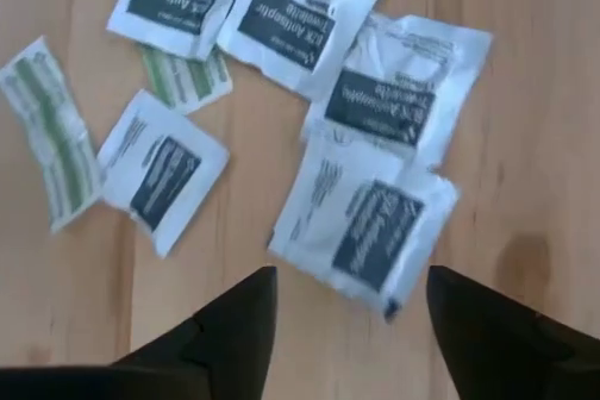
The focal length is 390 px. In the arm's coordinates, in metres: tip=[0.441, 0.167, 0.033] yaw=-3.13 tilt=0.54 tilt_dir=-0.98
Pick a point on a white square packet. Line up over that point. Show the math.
White square packet: at (364, 229)
Where the gripper would land: (377, 272)
Gap right in the picture ≈ -0.004 m
Gap up in the picture ≈ 0.016 m
Picture right, in the arm's axes = (cos(yaw), sin(yaw)) = (cos(-3.13), sin(-3.13)) = (-1.000, -0.012)
Picture up, in the arm's axes = (-sin(yaw), cos(yaw)) = (0.012, -1.000)
Move = gap right × picture right + gap up × picture up = -0.004 × (-1.000, -0.012) + 0.016 × (0.012, -1.000) = (0.004, -0.016) m
New position = tip + move = (0.441, 0.167) + (0.004, -0.016) = (0.445, 0.151) m
Length of the move = √(0.004² + (-0.016)²) = 0.016 m
Lined up before moving (within 0.02 m)? 0.016 < 0.02, so yes
